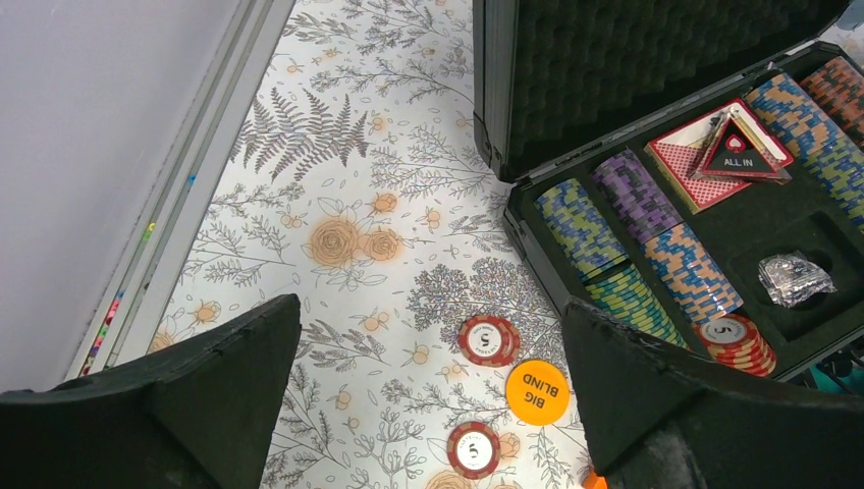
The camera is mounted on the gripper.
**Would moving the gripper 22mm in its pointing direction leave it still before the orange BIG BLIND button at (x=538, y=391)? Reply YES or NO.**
YES

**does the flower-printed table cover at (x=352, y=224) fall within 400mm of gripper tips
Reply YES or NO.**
YES

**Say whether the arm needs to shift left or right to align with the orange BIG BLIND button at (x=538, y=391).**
right

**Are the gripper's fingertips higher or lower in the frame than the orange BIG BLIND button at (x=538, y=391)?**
higher

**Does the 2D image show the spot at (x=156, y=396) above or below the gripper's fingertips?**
below

